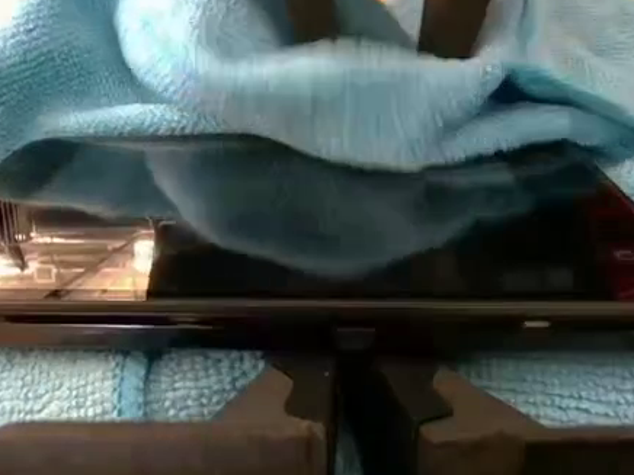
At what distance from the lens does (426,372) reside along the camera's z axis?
72 mm

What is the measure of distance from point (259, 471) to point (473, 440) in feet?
0.07

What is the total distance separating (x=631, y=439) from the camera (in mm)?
36

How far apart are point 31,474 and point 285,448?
0.02m

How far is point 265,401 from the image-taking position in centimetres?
6.1

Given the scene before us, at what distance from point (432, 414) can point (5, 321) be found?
2.99 inches

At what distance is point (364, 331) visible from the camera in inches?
3.35

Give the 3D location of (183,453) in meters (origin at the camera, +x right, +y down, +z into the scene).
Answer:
(-0.010, 0.016, 0.034)

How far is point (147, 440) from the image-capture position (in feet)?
0.11

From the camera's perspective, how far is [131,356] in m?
0.09

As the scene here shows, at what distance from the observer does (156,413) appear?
0.271ft

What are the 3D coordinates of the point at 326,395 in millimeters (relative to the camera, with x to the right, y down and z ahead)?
(1, 21, 64)

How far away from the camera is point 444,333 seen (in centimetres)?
8.6
